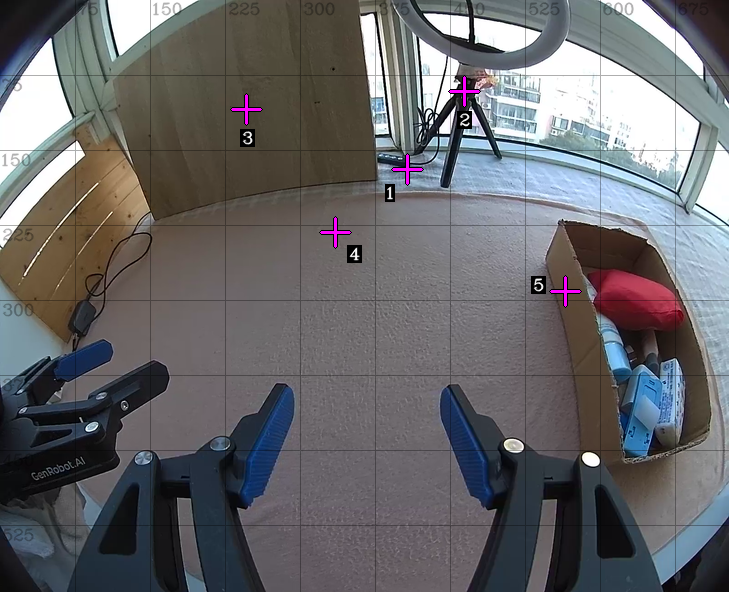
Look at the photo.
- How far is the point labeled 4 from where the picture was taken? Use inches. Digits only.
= 13.7
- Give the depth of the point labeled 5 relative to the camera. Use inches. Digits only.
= 8.9
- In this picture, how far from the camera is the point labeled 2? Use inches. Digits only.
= 12.0
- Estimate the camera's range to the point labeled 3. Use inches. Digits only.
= 13.1
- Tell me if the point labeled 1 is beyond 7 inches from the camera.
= yes
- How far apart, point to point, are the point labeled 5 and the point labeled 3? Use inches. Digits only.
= 20.0
